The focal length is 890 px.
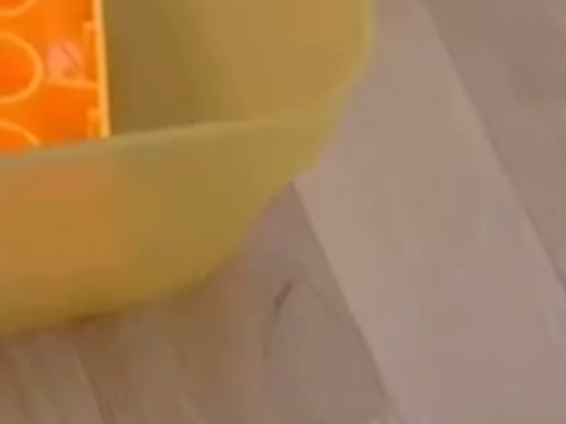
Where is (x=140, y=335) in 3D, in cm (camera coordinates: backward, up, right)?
(-15.8, -2.1, -2.3)

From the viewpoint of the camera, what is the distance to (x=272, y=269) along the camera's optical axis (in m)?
0.168

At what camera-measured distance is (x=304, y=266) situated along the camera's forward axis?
16.9 cm

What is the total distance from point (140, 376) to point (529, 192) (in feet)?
0.288

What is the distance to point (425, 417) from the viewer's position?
0.521ft

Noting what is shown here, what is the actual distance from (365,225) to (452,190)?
21 millimetres

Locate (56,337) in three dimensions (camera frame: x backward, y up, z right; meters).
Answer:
(-0.156, -0.021, -0.036)

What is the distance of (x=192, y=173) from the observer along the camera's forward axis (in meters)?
0.110

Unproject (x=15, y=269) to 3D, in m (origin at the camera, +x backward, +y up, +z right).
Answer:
(-0.124, -0.008, -0.033)

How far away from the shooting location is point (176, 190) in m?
0.114

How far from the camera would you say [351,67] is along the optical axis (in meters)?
0.108

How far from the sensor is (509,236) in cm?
18.0

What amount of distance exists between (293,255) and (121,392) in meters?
0.039

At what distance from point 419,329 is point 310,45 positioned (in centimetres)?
6.4

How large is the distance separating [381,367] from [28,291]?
6.1cm

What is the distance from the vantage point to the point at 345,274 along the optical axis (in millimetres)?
170

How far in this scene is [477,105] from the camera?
0.637 ft
